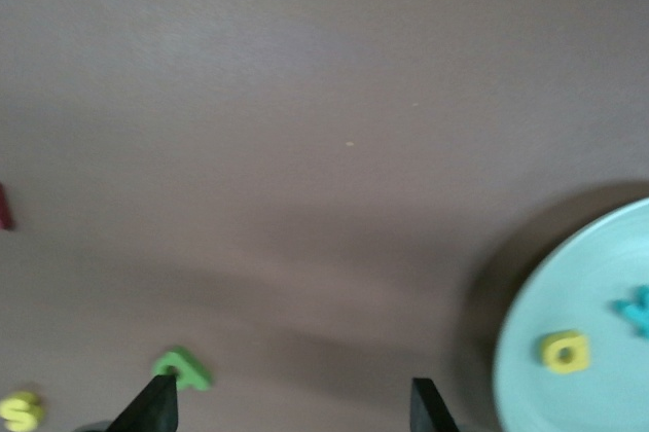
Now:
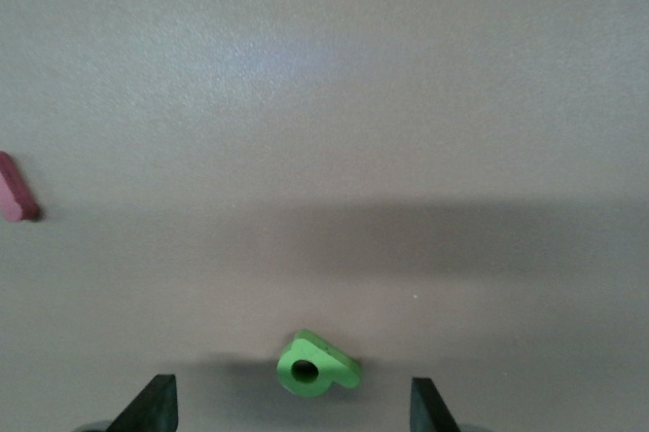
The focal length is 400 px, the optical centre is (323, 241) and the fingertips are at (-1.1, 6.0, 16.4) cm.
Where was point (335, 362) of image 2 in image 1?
[193, 371]
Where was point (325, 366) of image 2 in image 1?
[186, 372]
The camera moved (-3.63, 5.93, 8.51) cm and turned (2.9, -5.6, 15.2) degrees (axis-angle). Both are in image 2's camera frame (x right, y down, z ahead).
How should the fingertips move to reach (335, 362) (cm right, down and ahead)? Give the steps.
Match in image 1: (193, 371)
Lens distortion: small
With the camera's turn undone = (193, 371) rotated by (-2.9, 5.6, -15.2) degrees = (273, 415)
Shift in x = 273 − 335 = -62 px
Pixels from centre = 273 − 323 = -50 px
Depth = (focal length × move right − pixels from centre × move ahead) ÷ shift = (400 × (-3.63) − (-50) × 8.51) ÷ (-62) = (-1452 − (-425.5)) ÷ (-62) = -1026.5 ÷ (-62) = 16.6 cm
Right of the camera = (x − centre x) × depth ÷ focal length = (335 − 323) × 16.6 ÷ 400 = 0.5 cm
Down from the camera = (y − centre y) × depth ÷ focal length = (362 − 241) × 16.6 ÷ 400 = 5.0 cm
Offset = (right, down, depth) − fingertips = (0.5, 5.0, 16.6) − (-1.1, 6.0, 16.4) = (1.6, -1.0, 0.2) cm
Between the fingers? yes
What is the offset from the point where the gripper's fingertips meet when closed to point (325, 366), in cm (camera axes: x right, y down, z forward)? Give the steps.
Match in image 1: (186, 372)
Lens distortion: small
With the camera's turn undone = (186, 372) rotated by (-2.9, 5.6, -15.2) degrees = (267, 418)
Shift in x = 267 − 325 = -58 px
Pixels from centre = 267 − 323 = -56 px
Depth = (focal length × move right − pixels from centre × move ahead) ÷ shift = (400 × (-3.63) − (-56) × 8.51) ÷ (-58) = (-1452 − (-476.56)) ÷ (-58) = -975.44 ÷ (-58) = 16.8 cm
Right of the camera = (x − centre x) × depth ÷ focal length = (325 − 323) × 16.8 ÷ 400 = 0.1 cm
Down from the camera = (y − centre y) × depth ÷ focal length = (366 − 241) × 16.8 ÷ 400 = 5.2 cm
Offset = (right, down, depth) − fingertips = (0.1, 5.2, 16.8) − (-1.1, 6.0, 16.4) = (1.2, -0.8, 0.4) cm
Between the fingers? yes
